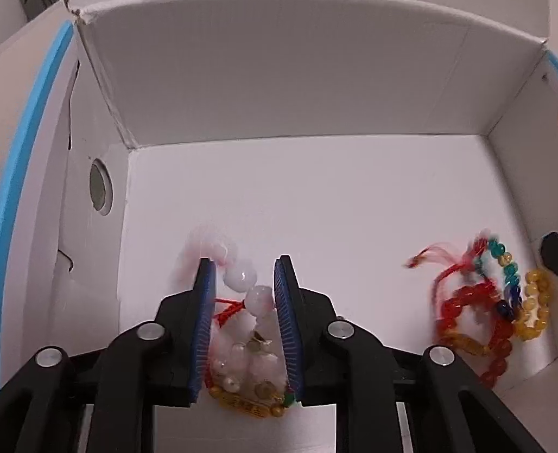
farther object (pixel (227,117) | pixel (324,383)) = pixel (227,117)
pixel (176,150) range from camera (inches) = 9.2
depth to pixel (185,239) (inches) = 8.1
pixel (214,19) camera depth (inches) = 5.8
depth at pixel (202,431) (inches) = 6.3
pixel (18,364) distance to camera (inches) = 3.0
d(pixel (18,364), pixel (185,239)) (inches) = 5.4
